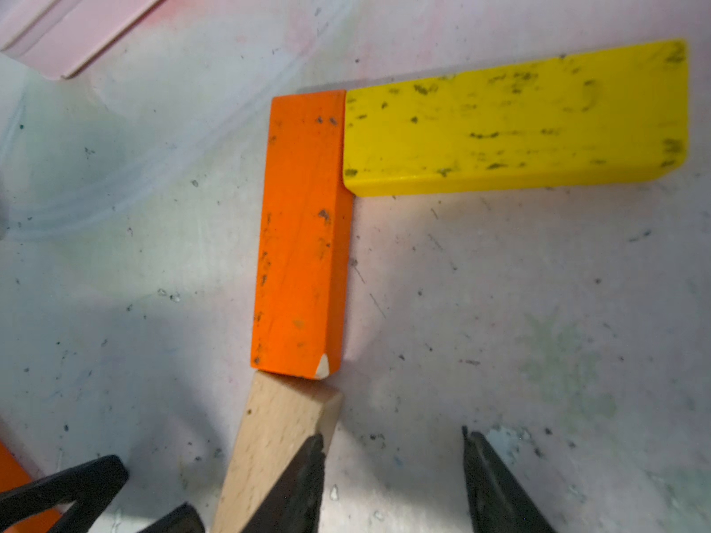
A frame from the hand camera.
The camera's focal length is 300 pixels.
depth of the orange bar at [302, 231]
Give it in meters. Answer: Looks like 0.098 m.
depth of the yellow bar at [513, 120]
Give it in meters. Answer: Looks like 0.082 m.
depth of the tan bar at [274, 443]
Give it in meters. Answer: Looks like 0.099 m.
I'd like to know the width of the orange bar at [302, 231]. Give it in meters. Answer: Roughly 0.031 m.
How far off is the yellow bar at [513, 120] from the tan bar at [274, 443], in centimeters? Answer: Roughly 11.7 cm in a straight line.
